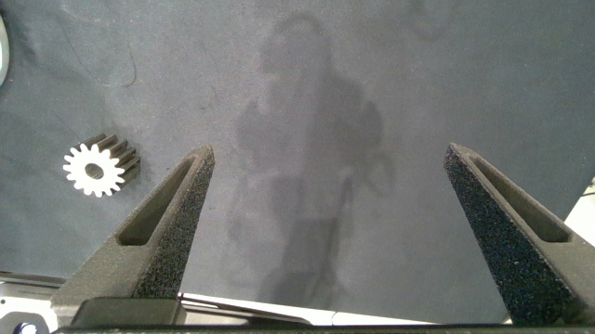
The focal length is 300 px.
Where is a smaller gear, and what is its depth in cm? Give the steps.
Pixel: (102, 166)
Endpoints: (89, 139), (114, 190)
Size in the image = √((114 − 89)² + (190 − 139)²) = 57 px
Actual size ≈ 4.9 cm
Distance from the camera = focal length × actual size / size in the image = 300 × 4.9 / 57 = 25.8 cm
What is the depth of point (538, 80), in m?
0.267
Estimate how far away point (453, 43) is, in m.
0.253
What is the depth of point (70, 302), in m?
0.063
